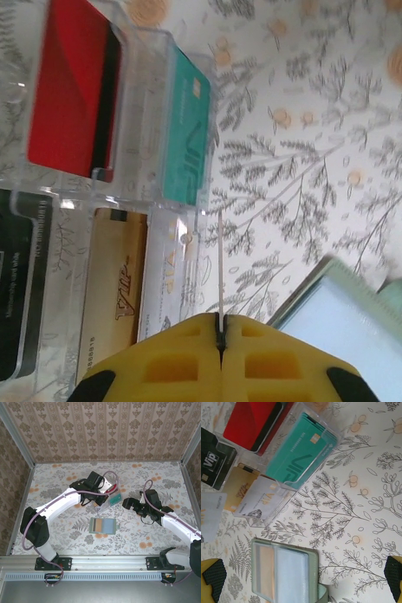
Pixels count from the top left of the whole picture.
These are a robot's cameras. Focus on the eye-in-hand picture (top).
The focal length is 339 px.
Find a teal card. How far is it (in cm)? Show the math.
Location: (190, 130)
Edges: (181, 203), (192, 63)
Size in the image = sqrt((192 - 181)^2 + (203 - 63)^2) = 140 px
True size ≈ 8.8 cm
Distance from the camera = focal length * true size / size in the image = 339 * 8.8 / 140 = 21.3 cm
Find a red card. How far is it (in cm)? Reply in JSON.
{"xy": [74, 86], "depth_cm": 16.1}
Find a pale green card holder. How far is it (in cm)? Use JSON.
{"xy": [358, 339], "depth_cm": 22.3}
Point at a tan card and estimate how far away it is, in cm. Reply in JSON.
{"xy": [113, 295], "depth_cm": 16.9}
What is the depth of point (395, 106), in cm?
24.6
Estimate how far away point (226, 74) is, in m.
0.245
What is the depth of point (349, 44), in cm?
24.9
